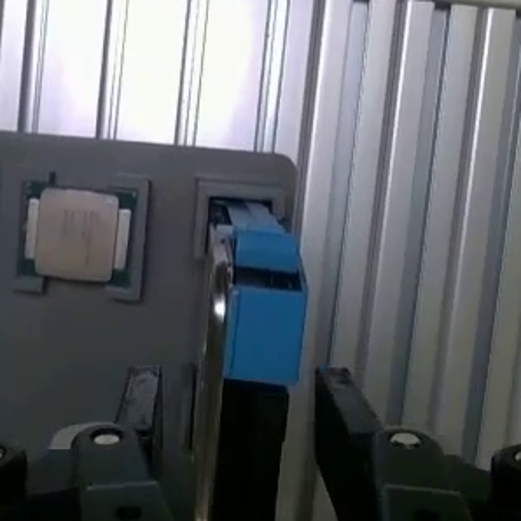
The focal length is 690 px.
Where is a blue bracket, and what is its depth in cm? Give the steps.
Location: (268, 305)
Edge pixels: (232, 294), (307, 292)
Apparent span = √((307 − 232)² + (294 − 292)²) = 75 px
Physical span ≈ 2.1 cm
Depth = focal length × physical span ÷ apparent span = 690 × 2.1 ÷ 75 = 19.3 cm
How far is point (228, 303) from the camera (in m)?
0.191
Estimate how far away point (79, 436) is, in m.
0.116
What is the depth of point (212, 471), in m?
0.195
